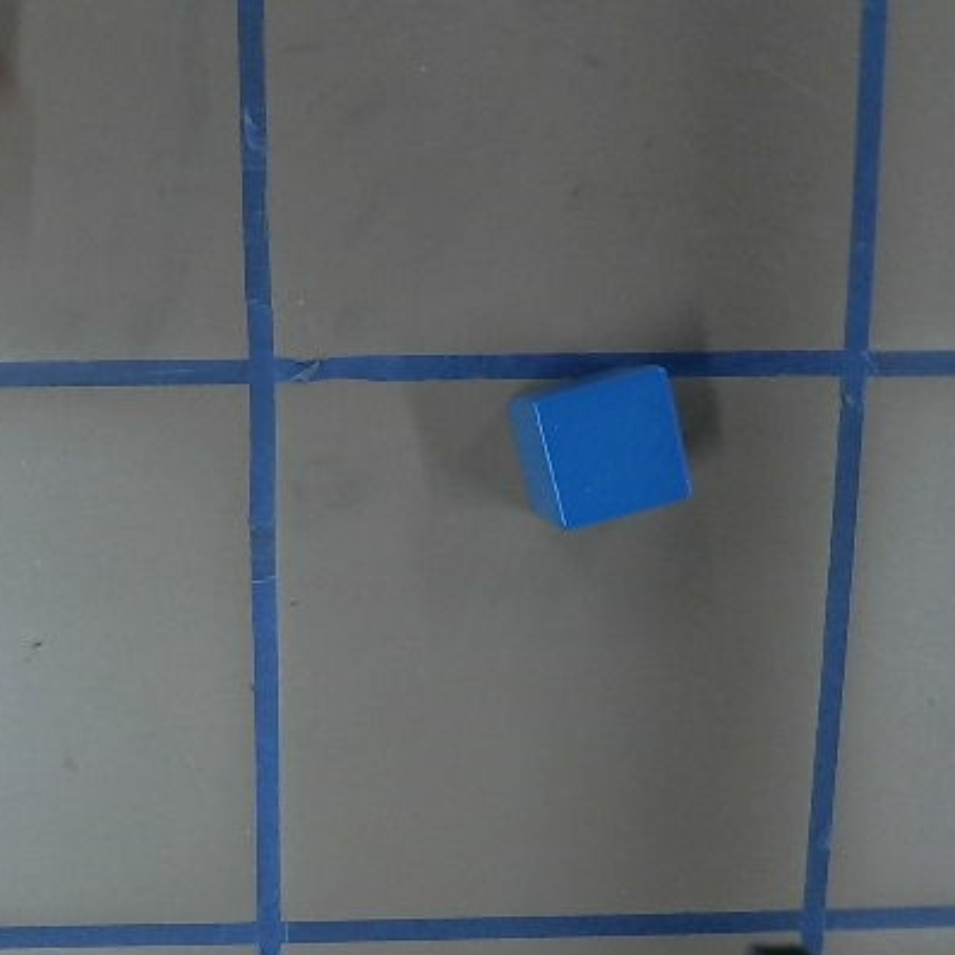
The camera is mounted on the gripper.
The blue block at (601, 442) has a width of six centimetres.
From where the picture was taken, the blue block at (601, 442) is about forty centimetres away.
